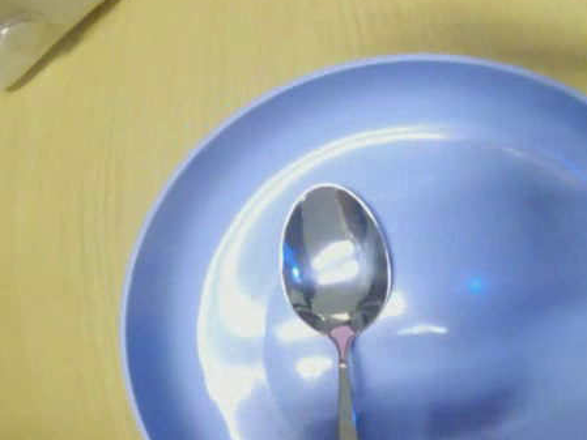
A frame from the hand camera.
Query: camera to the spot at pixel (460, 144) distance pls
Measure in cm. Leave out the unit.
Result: 13.9
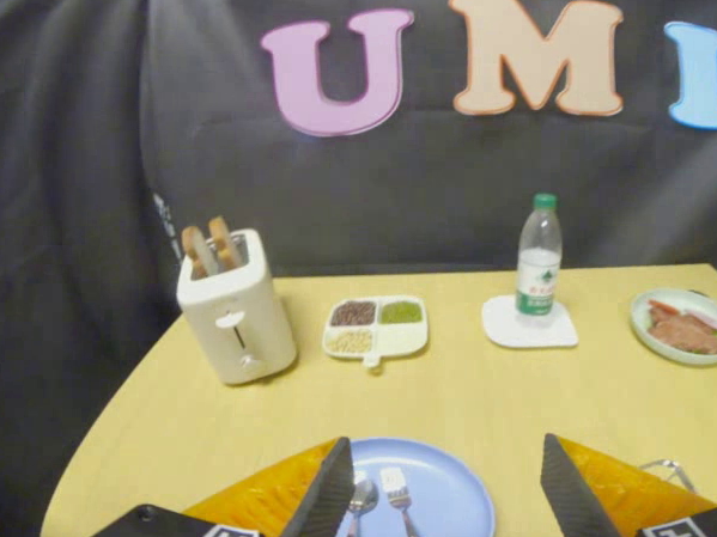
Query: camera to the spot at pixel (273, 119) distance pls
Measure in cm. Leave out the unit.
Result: 76.4
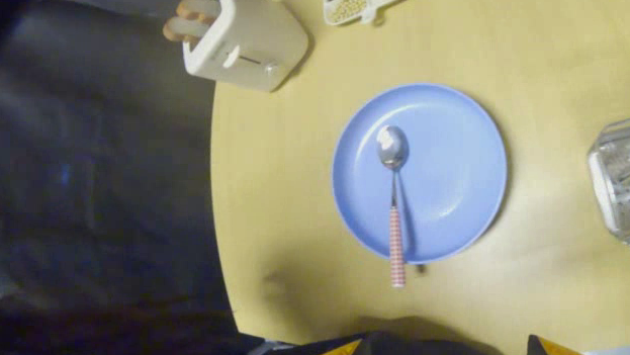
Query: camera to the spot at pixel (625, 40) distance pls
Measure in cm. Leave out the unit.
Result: 20.6
